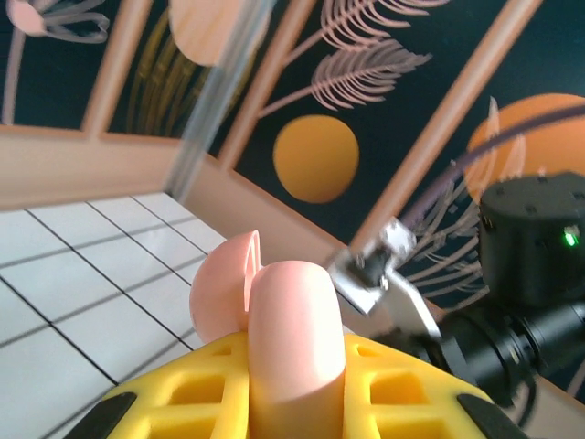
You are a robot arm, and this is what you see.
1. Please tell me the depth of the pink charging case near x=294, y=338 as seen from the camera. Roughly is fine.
7 centimetres
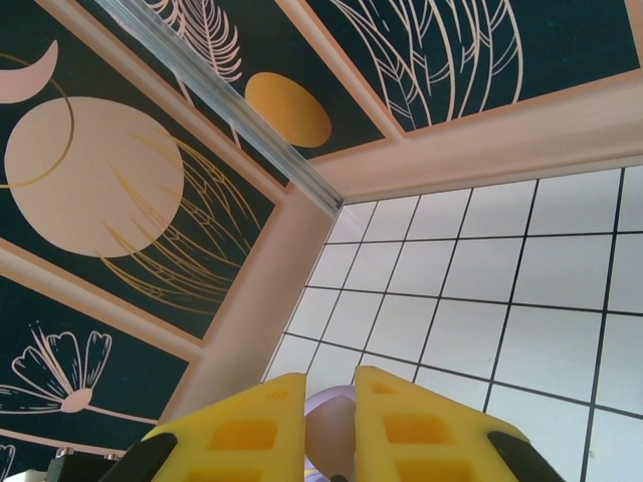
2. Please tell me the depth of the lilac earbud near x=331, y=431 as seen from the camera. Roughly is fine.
9 centimetres
